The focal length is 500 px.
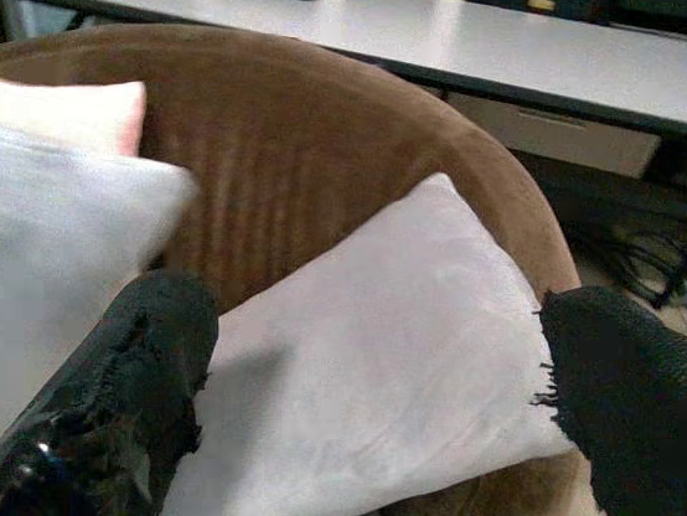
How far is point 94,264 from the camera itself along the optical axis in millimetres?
336

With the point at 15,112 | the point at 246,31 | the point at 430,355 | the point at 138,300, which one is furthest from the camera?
the point at 246,31

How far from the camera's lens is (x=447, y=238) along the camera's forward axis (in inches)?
15.11

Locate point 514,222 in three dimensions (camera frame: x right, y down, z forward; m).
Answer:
(0.161, -0.033, 0.479)

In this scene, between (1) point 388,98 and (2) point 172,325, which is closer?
(2) point 172,325

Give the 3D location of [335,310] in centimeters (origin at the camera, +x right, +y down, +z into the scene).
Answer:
(-0.6, 4.0, 38.0)

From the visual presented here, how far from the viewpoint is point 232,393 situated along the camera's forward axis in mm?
387

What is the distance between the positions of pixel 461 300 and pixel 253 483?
7.38 inches

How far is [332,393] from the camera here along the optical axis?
34.2cm

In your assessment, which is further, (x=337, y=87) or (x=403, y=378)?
(x=337, y=87)

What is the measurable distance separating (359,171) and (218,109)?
0.647 ft

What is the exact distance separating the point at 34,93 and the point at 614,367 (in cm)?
62.4

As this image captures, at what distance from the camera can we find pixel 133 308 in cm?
7.6

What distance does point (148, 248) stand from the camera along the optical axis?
366 mm

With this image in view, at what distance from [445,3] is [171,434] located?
1.256m

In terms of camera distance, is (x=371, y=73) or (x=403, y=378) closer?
(x=403, y=378)

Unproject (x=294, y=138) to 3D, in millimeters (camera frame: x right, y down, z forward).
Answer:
(-59, -143, 603)

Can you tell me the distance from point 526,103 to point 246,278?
43.2 centimetres

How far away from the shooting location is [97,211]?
338 millimetres

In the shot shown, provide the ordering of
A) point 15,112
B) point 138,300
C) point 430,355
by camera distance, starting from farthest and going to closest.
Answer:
1. point 15,112
2. point 430,355
3. point 138,300

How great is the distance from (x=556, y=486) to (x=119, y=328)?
1.315 feet

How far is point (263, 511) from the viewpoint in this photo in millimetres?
338

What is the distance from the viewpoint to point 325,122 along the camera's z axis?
0.595m
